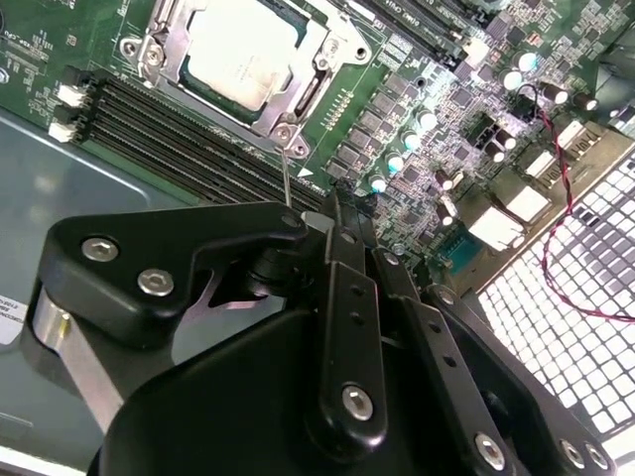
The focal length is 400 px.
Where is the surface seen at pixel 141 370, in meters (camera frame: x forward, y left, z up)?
(0.067, 0.030, -0.023)

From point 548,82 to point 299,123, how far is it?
0.398 ft

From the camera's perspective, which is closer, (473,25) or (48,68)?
(473,25)

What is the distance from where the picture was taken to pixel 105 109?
19.7 centimetres

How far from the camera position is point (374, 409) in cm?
6.3

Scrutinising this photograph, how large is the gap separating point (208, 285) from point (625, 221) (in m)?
0.161

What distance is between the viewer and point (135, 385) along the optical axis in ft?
0.211

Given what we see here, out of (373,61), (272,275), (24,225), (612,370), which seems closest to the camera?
(272,275)

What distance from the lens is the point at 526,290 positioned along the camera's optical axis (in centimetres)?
18.2

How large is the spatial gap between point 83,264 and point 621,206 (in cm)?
19.0

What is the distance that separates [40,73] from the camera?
193mm

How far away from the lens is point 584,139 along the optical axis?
0.606 feet

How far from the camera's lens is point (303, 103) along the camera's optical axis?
0.626ft

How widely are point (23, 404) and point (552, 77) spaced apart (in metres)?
0.243

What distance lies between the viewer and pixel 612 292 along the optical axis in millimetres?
145

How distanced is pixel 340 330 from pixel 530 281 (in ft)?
0.469

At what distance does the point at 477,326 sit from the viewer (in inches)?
4.29

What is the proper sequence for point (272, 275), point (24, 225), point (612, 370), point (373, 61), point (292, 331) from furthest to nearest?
point (373, 61)
point (24, 225)
point (612, 370)
point (272, 275)
point (292, 331)

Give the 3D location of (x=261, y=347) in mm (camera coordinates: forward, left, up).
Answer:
(74, 10, -21)

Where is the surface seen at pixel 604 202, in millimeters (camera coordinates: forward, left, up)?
(167, -124, 14)

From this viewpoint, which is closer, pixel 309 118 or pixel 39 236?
pixel 39 236

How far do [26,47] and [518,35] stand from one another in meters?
0.230

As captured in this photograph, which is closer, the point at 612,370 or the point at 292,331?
the point at 292,331
